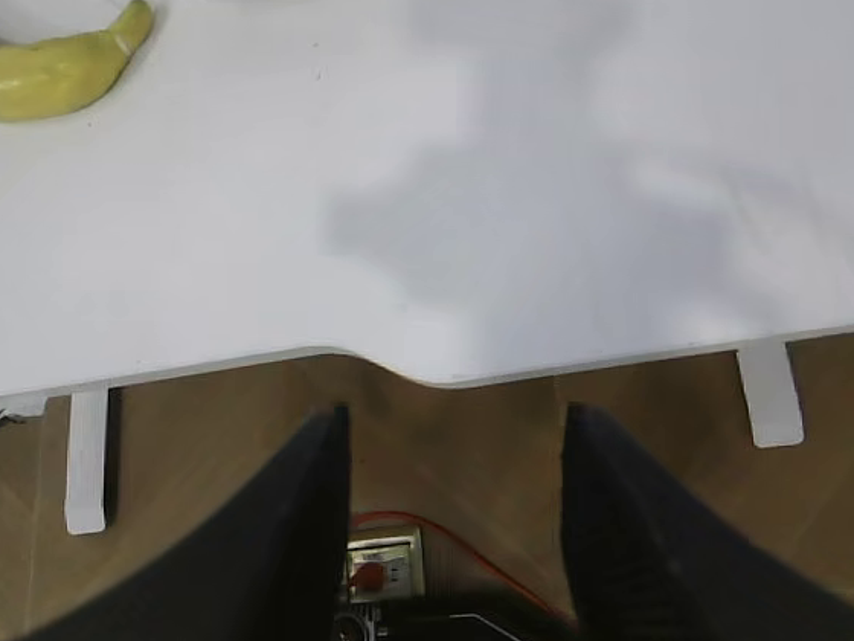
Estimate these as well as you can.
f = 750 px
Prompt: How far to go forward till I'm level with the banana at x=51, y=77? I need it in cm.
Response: 27.2 centimeters

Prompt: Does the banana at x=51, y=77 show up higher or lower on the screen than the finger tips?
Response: higher

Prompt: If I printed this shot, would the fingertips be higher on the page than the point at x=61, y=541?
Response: yes

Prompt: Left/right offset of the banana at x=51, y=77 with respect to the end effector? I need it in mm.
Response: left 183 millimeters

